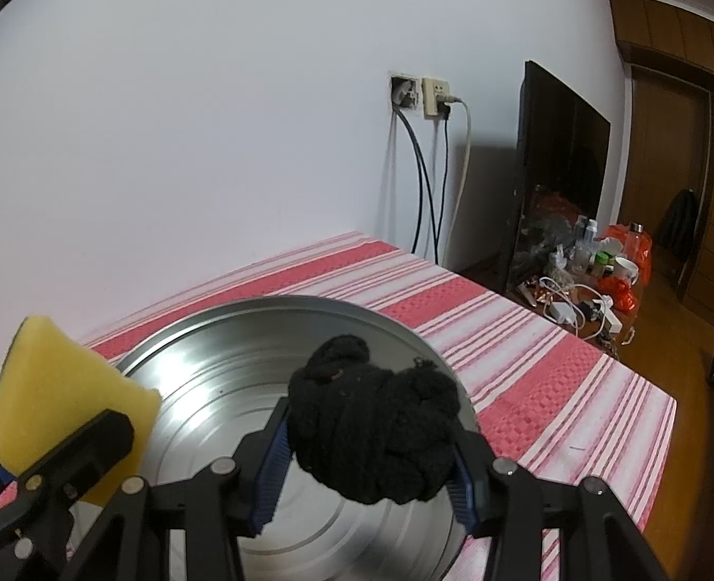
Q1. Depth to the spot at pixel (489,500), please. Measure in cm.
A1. 6.1cm

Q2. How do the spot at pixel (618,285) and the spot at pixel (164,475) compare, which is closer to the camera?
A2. The spot at pixel (164,475)

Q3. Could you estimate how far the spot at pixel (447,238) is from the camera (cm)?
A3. 79.8cm

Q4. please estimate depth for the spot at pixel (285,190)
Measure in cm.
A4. 49.0cm

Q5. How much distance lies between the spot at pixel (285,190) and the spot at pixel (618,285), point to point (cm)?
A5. 90.6cm

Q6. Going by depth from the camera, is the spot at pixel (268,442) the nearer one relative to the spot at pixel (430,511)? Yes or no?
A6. Yes

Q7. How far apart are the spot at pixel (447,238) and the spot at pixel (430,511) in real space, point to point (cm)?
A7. 72.9cm

